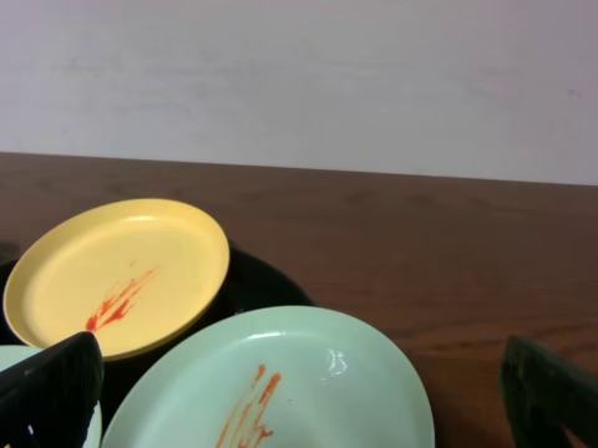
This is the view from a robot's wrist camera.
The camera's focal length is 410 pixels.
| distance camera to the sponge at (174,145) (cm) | not found |
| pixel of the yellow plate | (120,274) |
